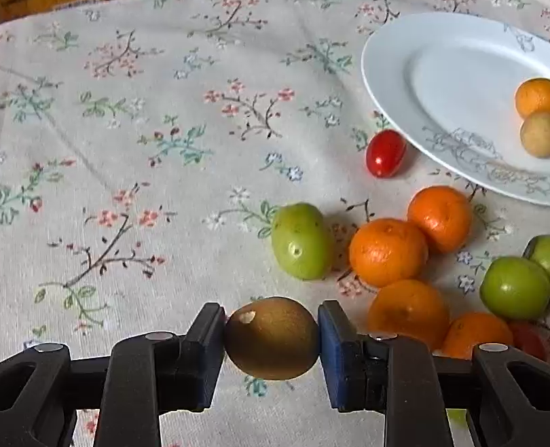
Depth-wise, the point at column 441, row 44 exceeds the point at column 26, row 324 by 6.1 inches.
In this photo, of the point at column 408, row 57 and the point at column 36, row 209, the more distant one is the point at column 408, row 57.
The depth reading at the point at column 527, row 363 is 3.5 inches.
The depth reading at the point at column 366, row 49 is 12.8 inches.
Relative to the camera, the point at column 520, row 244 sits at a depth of 9.7 inches.
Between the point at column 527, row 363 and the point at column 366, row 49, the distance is 10.9 inches.
